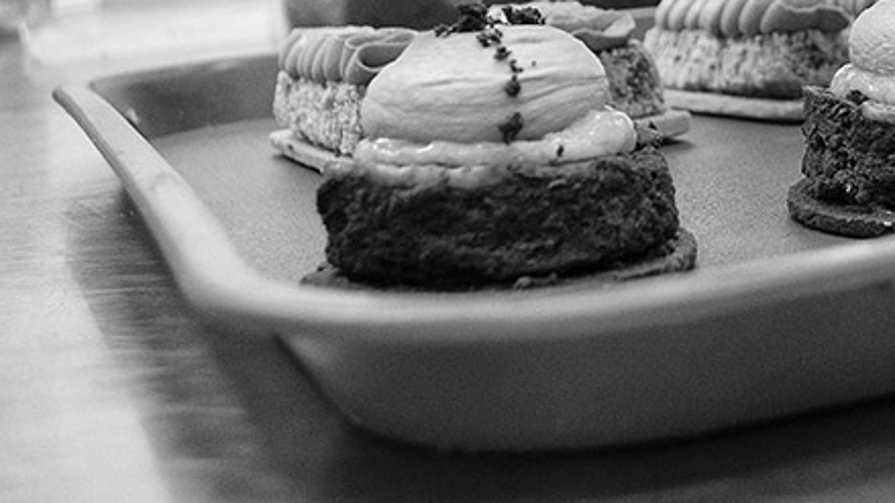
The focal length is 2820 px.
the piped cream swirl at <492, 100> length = 0.05 m.
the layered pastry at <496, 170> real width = 0.06 m.
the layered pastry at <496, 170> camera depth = 0.52 m.
